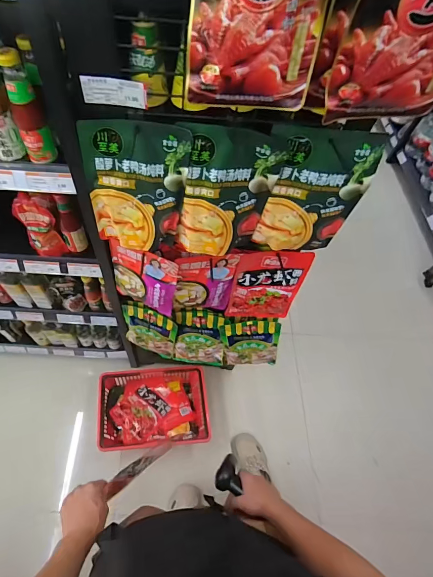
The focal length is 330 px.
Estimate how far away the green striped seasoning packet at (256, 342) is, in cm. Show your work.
Opposite edges: (223, 337), (279, 337)
Physical size ≈ 18.1 cm
Size in pixels = 279 - 223 = 56 px
Depth = focal length × physical size / size in pixels = 330 × 18.1 / 56 = 106.7 cm
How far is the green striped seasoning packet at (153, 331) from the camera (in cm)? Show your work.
Opposite edges: (122, 308), (177, 333)
Physical size ≈ 20.0 cm
Size in pixels = √((177 - 122)² + (333 - 308)²) = 60 px
Depth = focal length × physical size / size in pixels = 330 × 20.0 / 60 = 110.0 cm
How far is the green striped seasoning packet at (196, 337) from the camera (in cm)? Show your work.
Opposite edges: (199, 309), (199, 364)
Physical size ≈ 17.9 cm
Size in pixels = 364 - 309 = 55 px
Depth = focal length × physical size / size in pixels = 330 × 17.9 / 55 = 107.4 cm
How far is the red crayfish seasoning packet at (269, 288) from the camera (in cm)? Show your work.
Opposite edges: (225, 313), (314, 253)
Physical size ≈ 27.7 cm
Size in pixels = √((314 - 225)² + (313 - 253)²) = 107 px
Depth = focal length × physical size / size in pixels = 330 × 27.7 / 107 = 85.4 cm
